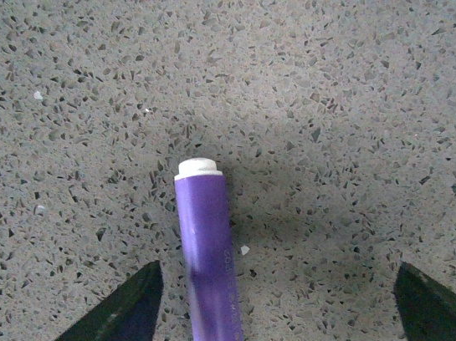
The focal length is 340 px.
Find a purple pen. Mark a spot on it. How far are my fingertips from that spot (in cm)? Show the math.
Where the fingertips would meet: pixel (274, 275), depth ~ 10.2 cm
Purple pen: pixel (201, 192), depth ~ 10.3 cm
Ahead = object depth - fingertip depth = 10.3 - 10.2 = 0.1 cm
Right of the fingertips ~ -2.2 cm
Down from the fingertips ~ -2.5 cm
Distance = sqrt(ahead**2 + right**2 + down**2) = sqrt(0.1**2 + (-2.2)**2 + (-2.5)**2) = 3.3 cm
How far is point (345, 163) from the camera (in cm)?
11.7
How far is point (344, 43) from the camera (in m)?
0.12
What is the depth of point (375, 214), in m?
0.12
